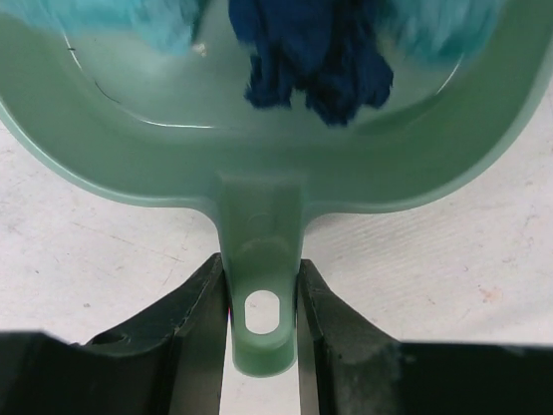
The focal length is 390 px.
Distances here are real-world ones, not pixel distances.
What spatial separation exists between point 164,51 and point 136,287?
0.11 m

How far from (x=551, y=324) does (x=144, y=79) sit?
0.712 ft

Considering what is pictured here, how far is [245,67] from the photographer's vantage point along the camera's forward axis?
0.12m

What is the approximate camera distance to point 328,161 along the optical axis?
0.12 m

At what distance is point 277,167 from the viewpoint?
12.1 centimetres

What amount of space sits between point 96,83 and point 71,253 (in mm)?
85

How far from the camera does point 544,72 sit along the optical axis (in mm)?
92

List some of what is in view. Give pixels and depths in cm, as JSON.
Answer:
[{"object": "mint-green dustpan", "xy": [258, 166], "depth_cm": 12.1}, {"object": "white table", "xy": [39, 245], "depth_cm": 17.0}]

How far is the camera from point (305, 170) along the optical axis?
121 millimetres

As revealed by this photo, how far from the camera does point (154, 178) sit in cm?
11.6

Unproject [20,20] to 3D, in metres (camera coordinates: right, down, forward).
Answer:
(-0.066, -0.048, 0.102)

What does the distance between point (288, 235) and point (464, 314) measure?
0.397 feet

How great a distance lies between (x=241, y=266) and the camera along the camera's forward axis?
126 mm

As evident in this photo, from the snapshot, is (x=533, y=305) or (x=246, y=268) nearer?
(x=246, y=268)

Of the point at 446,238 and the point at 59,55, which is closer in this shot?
the point at 59,55

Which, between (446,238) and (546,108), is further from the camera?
(446,238)

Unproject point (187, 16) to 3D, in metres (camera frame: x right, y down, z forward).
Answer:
(-0.024, -0.052, 0.108)

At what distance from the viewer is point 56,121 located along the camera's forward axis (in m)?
0.11
